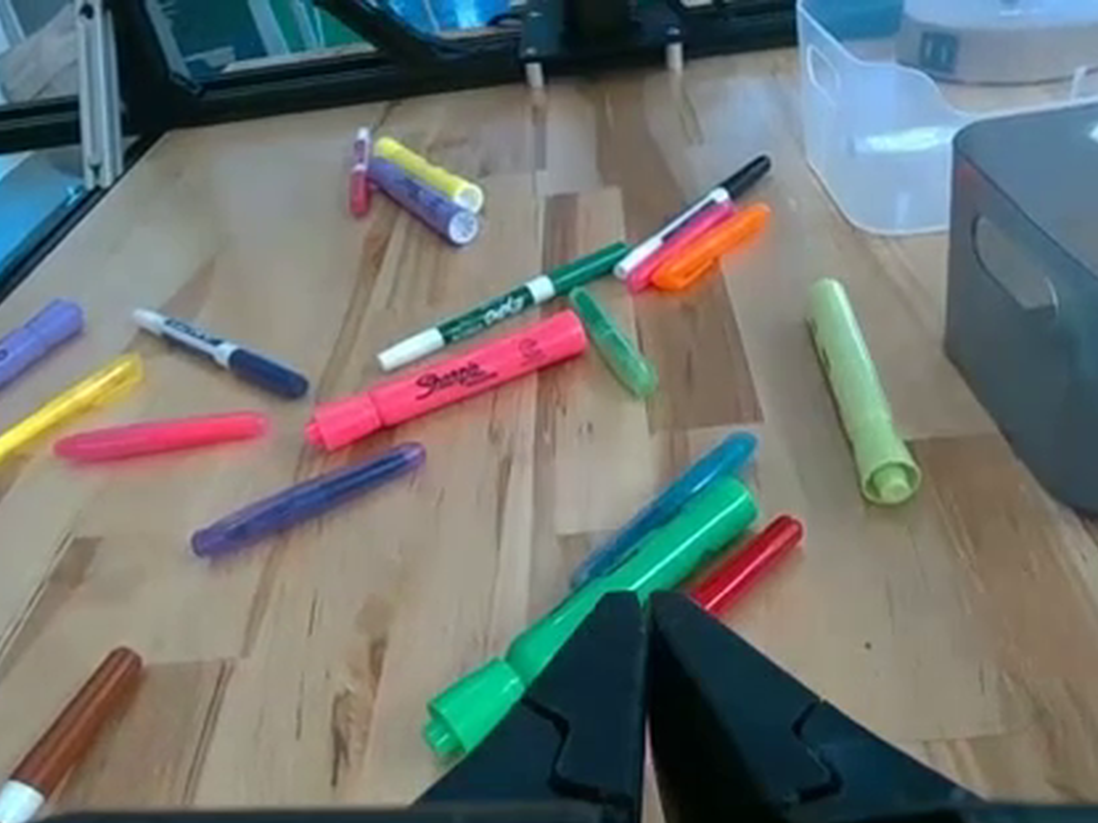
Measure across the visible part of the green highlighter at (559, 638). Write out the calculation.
Actual size ≈ 12.4 cm
Endpoints: (428, 744), (744, 490)
Size in the image = sqrt((744 - 428)^2 + (744 - 490)^2) = 405 px
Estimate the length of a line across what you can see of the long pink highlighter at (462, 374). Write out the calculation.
Actual size ≈ 12.2 cm
Endpoints: (307, 435), (583, 328)
Size in the image = sqrt((583 - 307)^2 + (435 - 328)^2) = 296 px
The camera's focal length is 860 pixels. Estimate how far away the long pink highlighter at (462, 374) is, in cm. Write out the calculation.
Depth = focal length * actual size / size in the image = 860 * 12.2 / 296 = 35.4 cm
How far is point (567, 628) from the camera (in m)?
0.244
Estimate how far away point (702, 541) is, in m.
0.266
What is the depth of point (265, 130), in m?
0.664
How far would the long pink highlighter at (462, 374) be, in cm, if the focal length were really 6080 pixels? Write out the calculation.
Depth = focal length * actual size / size in the image = 6080 * 12.2 / 296 = 250.6 cm
